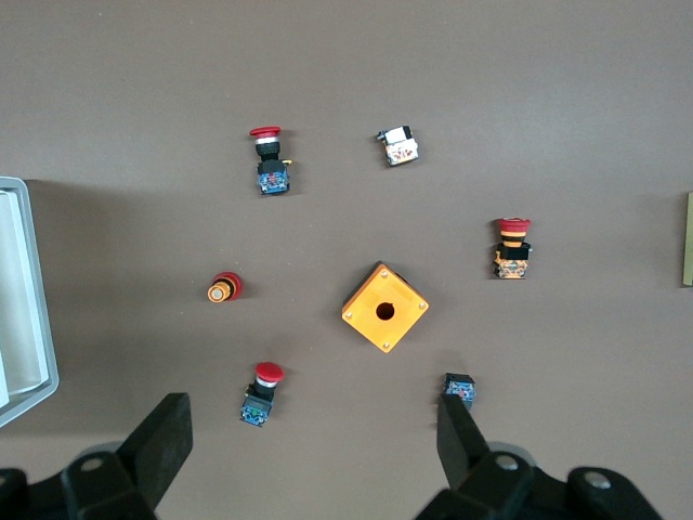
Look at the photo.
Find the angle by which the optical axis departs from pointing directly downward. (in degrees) 9
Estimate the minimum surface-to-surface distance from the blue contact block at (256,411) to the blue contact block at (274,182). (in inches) 10.2
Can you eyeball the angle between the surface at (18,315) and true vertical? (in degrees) 41
